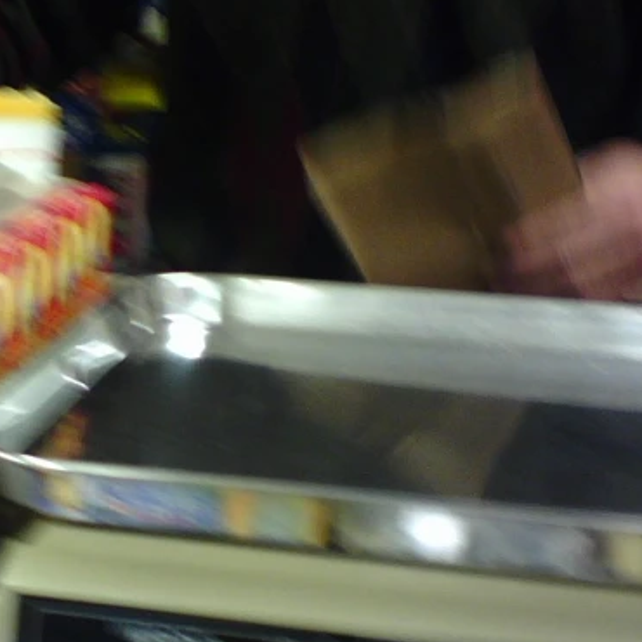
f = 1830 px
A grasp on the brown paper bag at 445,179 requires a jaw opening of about 12 centimetres.
